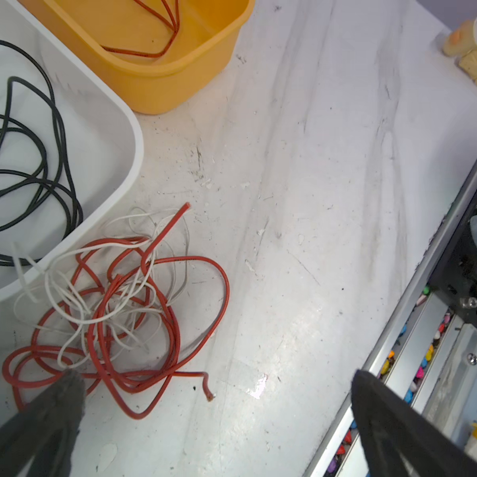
Input: Does a leftward nudge carry the white tub near (3, 22) toward the centre or away from the centre of the image?
[A] toward the centre
[B] away from the centre
Output: [B] away from the centre
Input: If the white tub near (3, 22) were pushed a little toward the left edge of the frame, would it get farther from the centre?
[A] no
[B] yes
Output: [B] yes
Input: Which side of the image has the yellow bin near (154, 83) in it, left or right?
[A] left
[B] right
Output: [A] left
